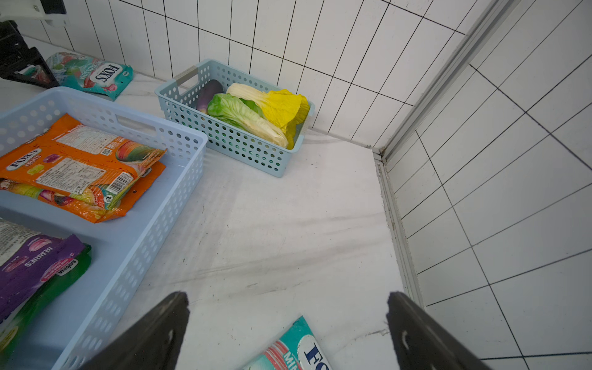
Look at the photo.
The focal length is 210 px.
How do I reposition the tool tip sideways and up or down so it's aimed at the basket located at (97, 305)?

Left: 17.5 cm, then down: 8.8 cm.

Should the hand be moved left or right to match up with the orange-edged bag located at (81, 162)?

Left.

Depth estimate for the basket located at (97, 305), please.

18.9 cm.

Would moving the gripper 10 cm in its pointing direction leave it still before the orange-edged bag located at (81, 162)? (Y/N)

Y.

